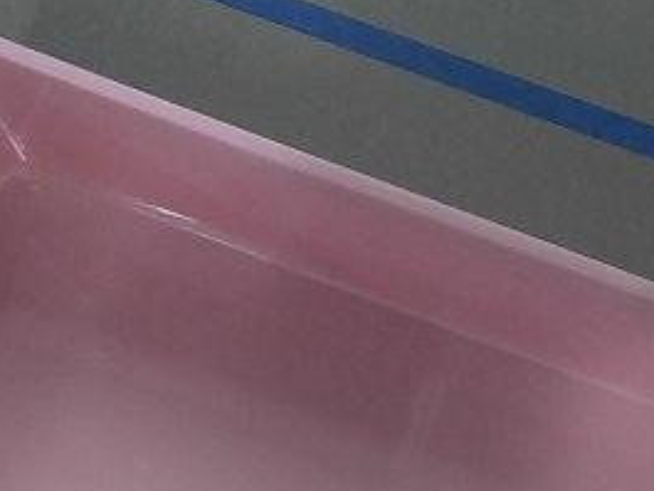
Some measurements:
[INFO] the point at <600, 139> depth (from camera): 37 centimeters
[INFO] the point at <324, 50> depth (from camera): 36 centimeters
[INFO] the point at <65, 435> camera distance: 33 centimeters
[INFO] lens-to-point at <215, 356> distance: 34 centimeters
[INFO] camera-to-point at <608, 233> distance: 37 centimeters
